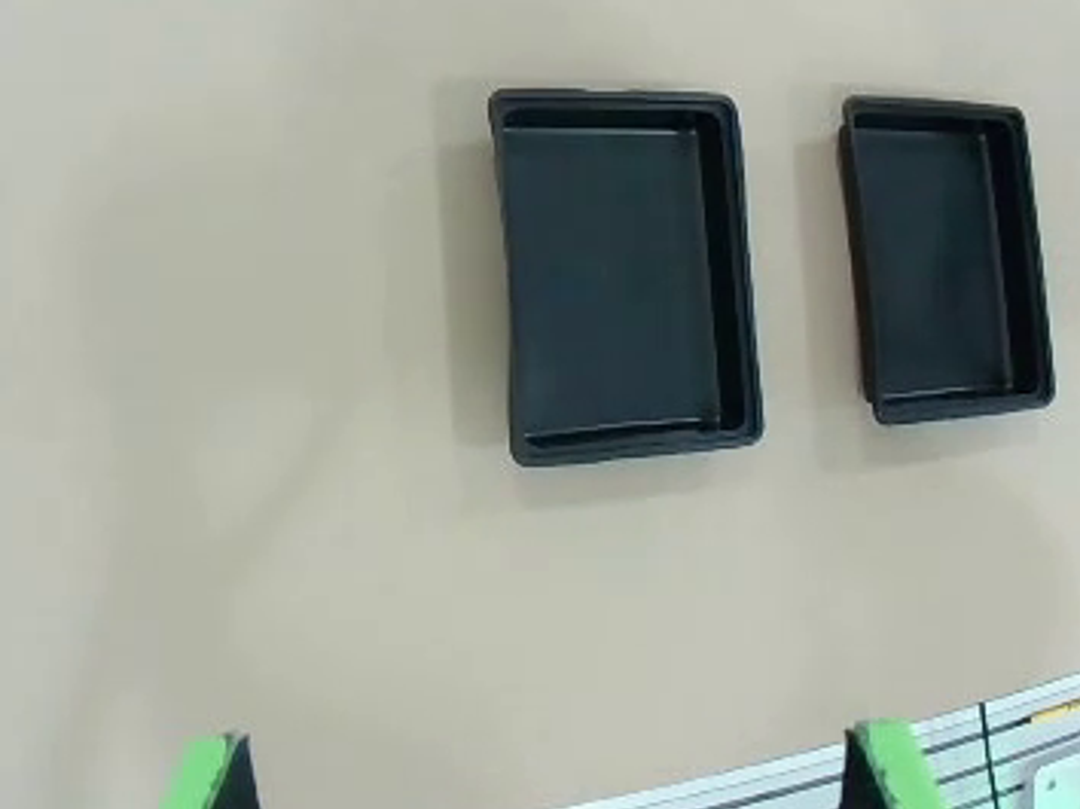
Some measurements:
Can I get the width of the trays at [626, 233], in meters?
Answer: 0.130 meters
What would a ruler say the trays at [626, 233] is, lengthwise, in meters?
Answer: 0.190 meters
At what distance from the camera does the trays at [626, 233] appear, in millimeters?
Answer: 589 millimeters
